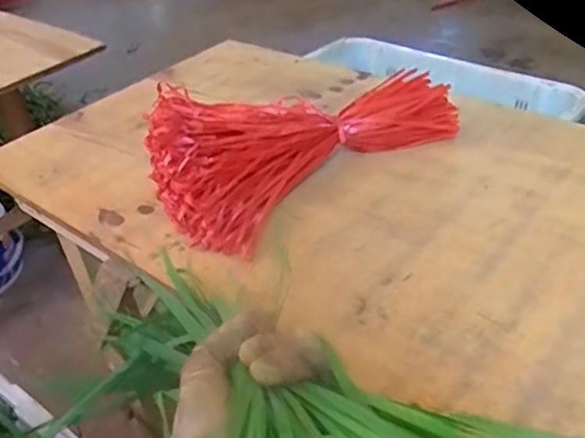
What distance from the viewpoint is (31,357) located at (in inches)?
56.48

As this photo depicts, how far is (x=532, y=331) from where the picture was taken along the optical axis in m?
0.447

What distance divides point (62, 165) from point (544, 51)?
221.2 cm

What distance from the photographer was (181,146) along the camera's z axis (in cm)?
56.6

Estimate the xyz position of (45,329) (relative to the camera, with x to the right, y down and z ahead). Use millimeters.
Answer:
(-591, 264, 1445)

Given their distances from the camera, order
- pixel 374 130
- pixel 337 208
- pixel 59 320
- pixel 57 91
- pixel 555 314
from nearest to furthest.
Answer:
pixel 555 314, pixel 337 208, pixel 374 130, pixel 59 320, pixel 57 91

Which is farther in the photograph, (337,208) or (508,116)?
(508,116)

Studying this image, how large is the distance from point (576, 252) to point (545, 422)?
0.178 meters

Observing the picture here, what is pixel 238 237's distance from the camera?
1.784ft

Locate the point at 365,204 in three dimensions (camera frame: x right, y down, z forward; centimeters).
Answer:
(7.1, -1.4, 58.8)

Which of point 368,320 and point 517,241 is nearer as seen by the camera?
point 368,320

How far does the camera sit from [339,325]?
1.523 feet

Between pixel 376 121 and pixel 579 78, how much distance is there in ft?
6.057

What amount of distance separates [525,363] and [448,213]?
18.3 cm

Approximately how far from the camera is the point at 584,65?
7.378 ft

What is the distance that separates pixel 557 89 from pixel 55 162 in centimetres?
106.1

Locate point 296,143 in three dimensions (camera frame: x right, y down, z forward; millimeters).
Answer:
(4, -77, 611)

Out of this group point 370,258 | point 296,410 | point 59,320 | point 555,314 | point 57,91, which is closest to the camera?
point 296,410

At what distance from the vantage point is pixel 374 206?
58.8 centimetres

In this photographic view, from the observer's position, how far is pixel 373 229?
1.829 ft

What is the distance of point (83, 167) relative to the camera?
702mm

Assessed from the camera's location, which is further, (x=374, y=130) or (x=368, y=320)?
(x=374, y=130)

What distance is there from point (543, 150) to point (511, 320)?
0.840 ft
